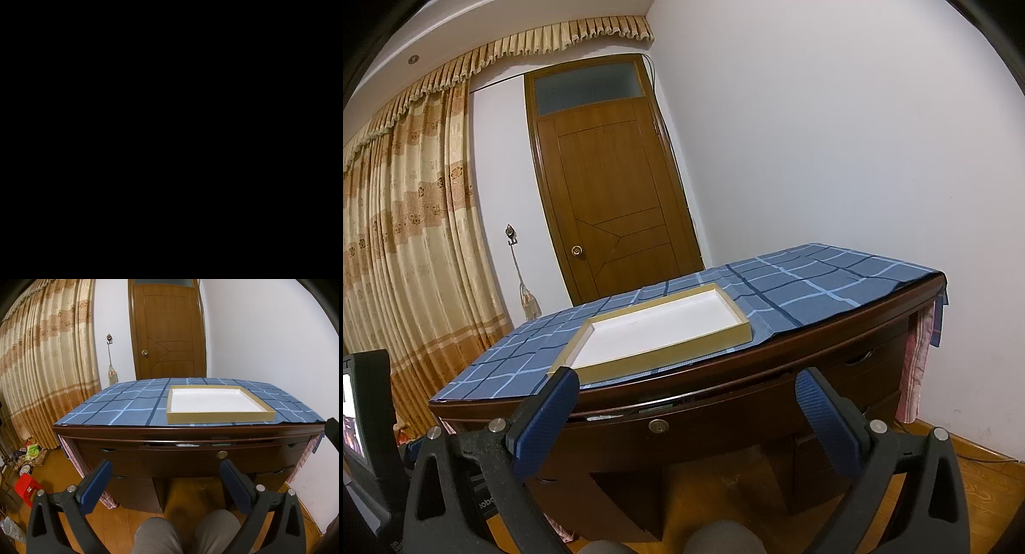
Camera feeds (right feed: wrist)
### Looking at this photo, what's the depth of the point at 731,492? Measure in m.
0.724 m

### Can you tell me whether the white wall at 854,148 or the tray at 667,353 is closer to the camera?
the tray

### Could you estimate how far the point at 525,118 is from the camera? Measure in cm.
122.4 cm

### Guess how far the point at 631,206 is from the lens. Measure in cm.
163.6 cm

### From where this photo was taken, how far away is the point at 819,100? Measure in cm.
57.9 cm

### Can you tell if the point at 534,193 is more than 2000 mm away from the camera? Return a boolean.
false

